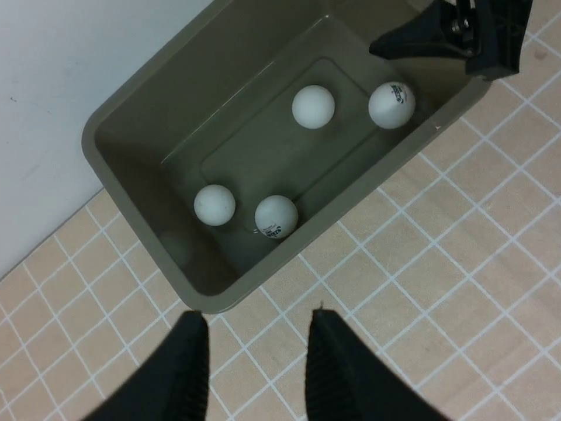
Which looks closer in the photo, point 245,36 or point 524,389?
point 524,389

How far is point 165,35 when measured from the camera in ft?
1.570

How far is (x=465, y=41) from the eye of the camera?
317mm

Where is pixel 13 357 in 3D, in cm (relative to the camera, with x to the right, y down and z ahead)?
(-28.6, 15.8, 54.9)

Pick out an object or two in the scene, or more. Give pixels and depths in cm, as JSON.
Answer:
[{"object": "gridded cloth", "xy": [482, 234], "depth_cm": 46.6}, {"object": "box", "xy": [244, 52], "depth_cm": 52.3}]

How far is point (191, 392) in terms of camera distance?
88 millimetres

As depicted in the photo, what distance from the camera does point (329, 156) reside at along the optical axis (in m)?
0.513

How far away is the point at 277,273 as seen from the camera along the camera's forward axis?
49.5 centimetres

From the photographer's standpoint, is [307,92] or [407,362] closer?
[407,362]

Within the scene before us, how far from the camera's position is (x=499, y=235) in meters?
0.463

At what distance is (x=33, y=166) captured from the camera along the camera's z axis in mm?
487

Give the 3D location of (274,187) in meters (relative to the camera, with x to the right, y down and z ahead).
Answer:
(-0.006, -0.022, 0.517)

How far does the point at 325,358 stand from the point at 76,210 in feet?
1.748

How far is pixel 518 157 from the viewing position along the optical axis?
477 mm

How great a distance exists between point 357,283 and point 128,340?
0.761 ft

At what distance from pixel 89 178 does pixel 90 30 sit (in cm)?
18.0

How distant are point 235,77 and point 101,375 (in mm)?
328
